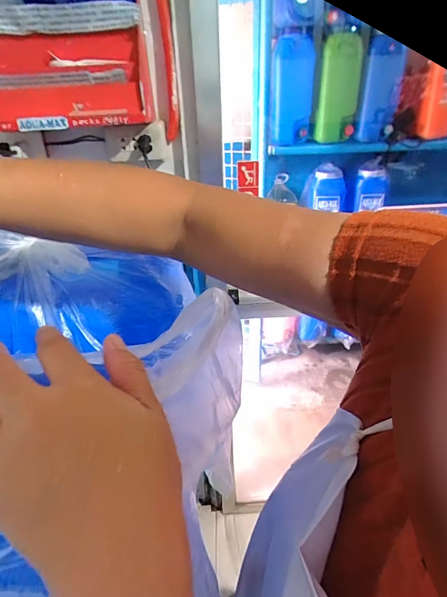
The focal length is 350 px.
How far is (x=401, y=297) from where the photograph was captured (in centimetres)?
21.8

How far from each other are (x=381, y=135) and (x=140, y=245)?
1.773 meters

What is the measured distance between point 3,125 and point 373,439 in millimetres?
751

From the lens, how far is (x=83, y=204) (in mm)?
276

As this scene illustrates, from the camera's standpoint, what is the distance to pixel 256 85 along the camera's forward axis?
141.7 centimetres

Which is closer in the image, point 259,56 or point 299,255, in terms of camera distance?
point 299,255

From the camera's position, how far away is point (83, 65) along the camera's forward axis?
633 mm

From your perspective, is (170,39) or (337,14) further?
(337,14)

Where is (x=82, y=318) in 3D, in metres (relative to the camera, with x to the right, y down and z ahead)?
(-0.173, 0.025, 0.426)

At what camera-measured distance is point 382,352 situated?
0.234m

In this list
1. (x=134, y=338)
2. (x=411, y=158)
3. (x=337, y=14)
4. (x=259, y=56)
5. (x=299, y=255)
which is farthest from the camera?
(x=411, y=158)

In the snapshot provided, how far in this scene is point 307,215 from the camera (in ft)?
0.911

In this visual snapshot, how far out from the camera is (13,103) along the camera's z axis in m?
0.630

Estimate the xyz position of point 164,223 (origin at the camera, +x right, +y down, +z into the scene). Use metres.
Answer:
(-0.051, -0.065, 0.303)

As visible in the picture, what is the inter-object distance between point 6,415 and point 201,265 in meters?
0.203

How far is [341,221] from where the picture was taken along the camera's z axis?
0.853 ft

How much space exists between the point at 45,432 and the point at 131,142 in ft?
2.266

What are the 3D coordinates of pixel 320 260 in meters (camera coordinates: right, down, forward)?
(0.071, -0.028, 0.256)

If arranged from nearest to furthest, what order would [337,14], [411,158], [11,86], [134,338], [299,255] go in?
[299,255] → [134,338] → [11,86] → [337,14] → [411,158]

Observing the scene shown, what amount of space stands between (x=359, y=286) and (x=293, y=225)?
0.070 m

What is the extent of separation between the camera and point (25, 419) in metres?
0.157

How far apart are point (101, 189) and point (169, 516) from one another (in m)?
0.229

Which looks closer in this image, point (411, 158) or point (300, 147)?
point (300, 147)
